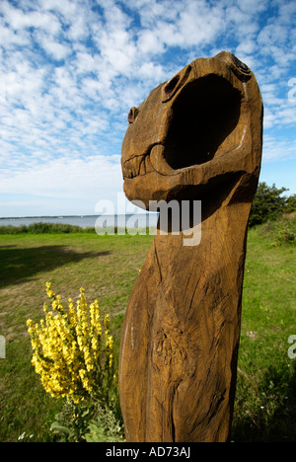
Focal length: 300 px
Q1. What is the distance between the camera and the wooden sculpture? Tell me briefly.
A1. Roughly 1.2 m from the viewpoint.

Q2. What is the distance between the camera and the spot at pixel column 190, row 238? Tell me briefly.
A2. Roughly 1.3 m from the viewpoint.

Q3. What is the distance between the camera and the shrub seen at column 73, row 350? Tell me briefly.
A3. Roughly 1.9 m from the viewpoint.

